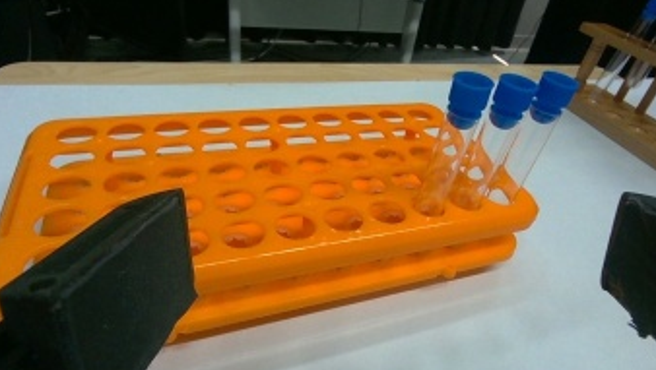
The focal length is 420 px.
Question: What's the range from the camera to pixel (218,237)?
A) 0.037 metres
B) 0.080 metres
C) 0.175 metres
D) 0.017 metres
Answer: C

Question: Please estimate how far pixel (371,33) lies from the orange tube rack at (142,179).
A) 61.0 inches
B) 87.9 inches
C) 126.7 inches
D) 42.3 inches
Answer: B

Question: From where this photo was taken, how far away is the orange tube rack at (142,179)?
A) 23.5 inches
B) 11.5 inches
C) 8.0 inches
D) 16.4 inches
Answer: C

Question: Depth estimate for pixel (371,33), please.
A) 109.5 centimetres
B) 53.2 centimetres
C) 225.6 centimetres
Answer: C

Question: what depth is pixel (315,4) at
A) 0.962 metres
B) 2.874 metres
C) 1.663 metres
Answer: C

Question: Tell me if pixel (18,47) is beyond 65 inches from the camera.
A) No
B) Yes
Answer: A

